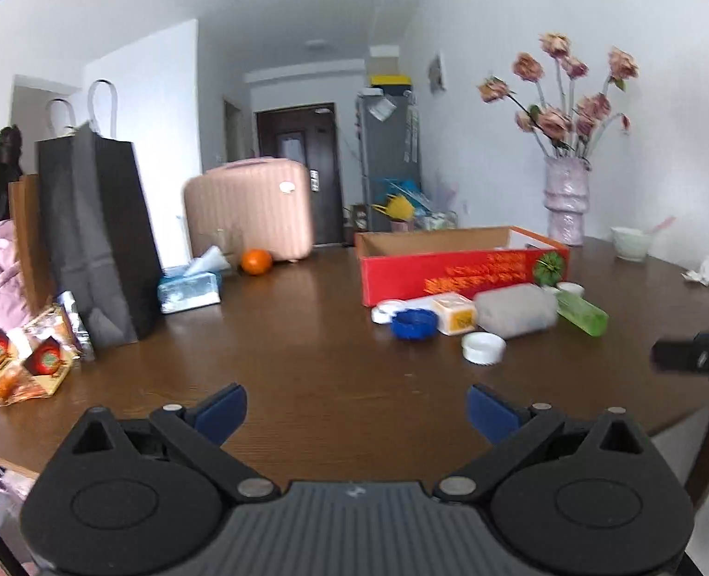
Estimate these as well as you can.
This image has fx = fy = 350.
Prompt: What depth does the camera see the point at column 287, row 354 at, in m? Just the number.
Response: 0.373

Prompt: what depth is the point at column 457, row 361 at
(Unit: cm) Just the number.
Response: 32.6

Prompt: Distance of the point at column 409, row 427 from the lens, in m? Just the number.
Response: 0.244

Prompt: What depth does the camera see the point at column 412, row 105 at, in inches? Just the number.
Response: 120.3

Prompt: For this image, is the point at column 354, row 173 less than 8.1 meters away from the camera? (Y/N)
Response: Y.

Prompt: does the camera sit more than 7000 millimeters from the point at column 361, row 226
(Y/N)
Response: N.

